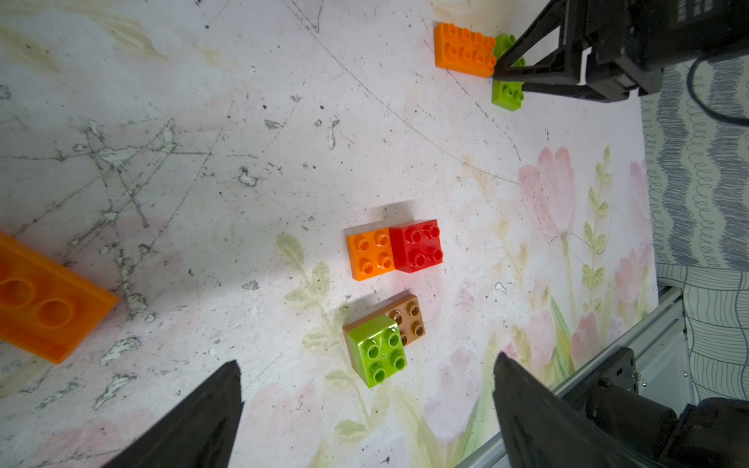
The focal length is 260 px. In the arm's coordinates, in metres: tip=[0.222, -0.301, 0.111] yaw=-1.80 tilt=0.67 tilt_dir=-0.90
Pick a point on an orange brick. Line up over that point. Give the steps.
Orange brick: pixel (369, 253)
Going straight down, the gripper lands at: (307, 311)
Gap right in the picture: about 0.044 m
Gap up in the picture: about 0.038 m
Picture right, in the arm's axes = (cos(yaw), sin(yaw)) = (cos(-1.80), sin(-1.80)) = (-0.227, -0.974)
Picture up, in the arm's axes = (-sin(yaw), cos(yaw)) = (0.974, -0.227)
Move = gap right * picture right + gap up * picture up = 0.044 * (-0.227, -0.974) + 0.038 * (0.974, -0.227) = (0.027, -0.051) m
New position = tip + move = (0.222, -0.301) + (0.027, -0.051) = (0.249, -0.352) m
Distance to move = sqrt(0.027^2 + (-0.051)^2) = 0.058 m
Lined up already (within 0.02 m)? 0.058 >= 0.02, so no
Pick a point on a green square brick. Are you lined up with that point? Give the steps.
Green square brick: pixel (379, 350)
Going straight down, the gripper lands at: (307, 311)
Gap right in the picture: about 0.040 m
Gap up in the picture: about -0.021 m
Picture right, in the arm's axes = (cos(yaw), sin(yaw)) = (cos(-1.80), sin(-1.80)) = (-0.227, -0.974)
Picture up, in the arm's axes = (-sin(yaw), cos(yaw)) = (0.974, -0.227)
Move = gap right * picture right + gap up * picture up = 0.040 * (-0.227, -0.974) + (-0.021) * (0.974, -0.227) = (-0.030, -0.034) m
New position = tip + move = (0.222, -0.301) + (-0.030, -0.034) = (0.192, -0.335) m
Distance to move = sqrt((-0.030)^2 + (-0.034)^2) = 0.045 m
Lined up (within 0.02 m)? 0.045 >= 0.02, so no
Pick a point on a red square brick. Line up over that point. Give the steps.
Red square brick: pixel (418, 245)
Going straight down, the gripper lands at: (307, 311)
Gap right in the picture: about 0.074 m
Gap up in the picture: about 0.043 m
Picture right, in the arm's axes = (cos(yaw), sin(yaw)) = (cos(-1.80), sin(-1.80)) = (-0.227, -0.974)
Picture up, in the arm's axes = (-sin(yaw), cos(yaw)) = (0.974, -0.227)
Move = gap right * picture right + gap up * picture up = 0.074 * (-0.227, -0.974) + 0.043 * (0.974, -0.227) = (0.025, -0.082) m
New position = tip + move = (0.222, -0.301) + (0.025, -0.082) = (0.247, -0.383) m
Distance to move = sqrt(0.025^2 + (-0.082)^2) = 0.086 m
Lined up already (within 0.02 m)? 0.086 >= 0.02, so no
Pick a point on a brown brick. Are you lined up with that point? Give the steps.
Brown brick: pixel (410, 318)
Going straight down, the gripper lands at: (307, 311)
Gap right in the picture: about 0.080 m
Gap up in the picture: about -0.012 m
Picture right, in the arm's axes = (cos(yaw), sin(yaw)) = (cos(-1.80), sin(-1.80)) = (-0.227, -0.974)
Picture up, in the arm's axes = (-sin(yaw), cos(yaw)) = (0.974, -0.227)
Move = gap right * picture right + gap up * picture up = 0.080 * (-0.227, -0.974) + (-0.012) * (0.974, -0.227) = (-0.030, -0.075) m
New position = tip + move = (0.222, -0.301) + (-0.030, -0.075) = (0.192, -0.376) m
Distance to move = sqrt((-0.030)^2 + (-0.075)^2) = 0.081 m
Lined up (within 0.02 m)? 0.081 >= 0.02, so no
